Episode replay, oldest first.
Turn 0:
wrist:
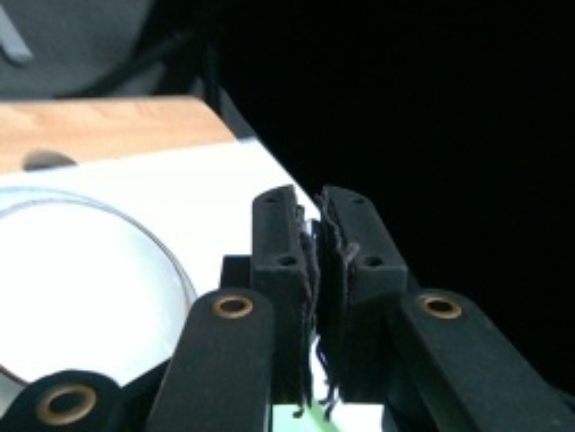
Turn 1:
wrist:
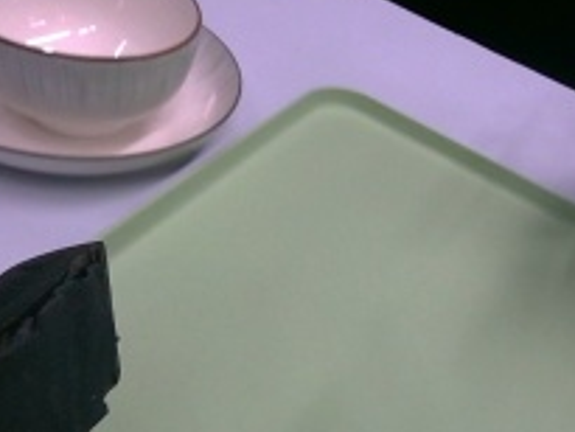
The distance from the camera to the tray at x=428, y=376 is 269 mm.
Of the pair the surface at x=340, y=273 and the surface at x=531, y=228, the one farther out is the surface at x=531, y=228.
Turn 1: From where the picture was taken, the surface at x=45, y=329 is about 74 mm away.
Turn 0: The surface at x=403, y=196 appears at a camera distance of 1207 mm.
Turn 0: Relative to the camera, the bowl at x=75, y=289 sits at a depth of 279 mm.
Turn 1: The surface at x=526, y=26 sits 1022 mm from the camera.
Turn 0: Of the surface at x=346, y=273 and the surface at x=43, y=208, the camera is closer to the surface at x=346, y=273.
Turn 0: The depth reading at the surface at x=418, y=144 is 1171 mm.
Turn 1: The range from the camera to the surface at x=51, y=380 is 75 mm.
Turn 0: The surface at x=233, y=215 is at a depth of 472 mm.
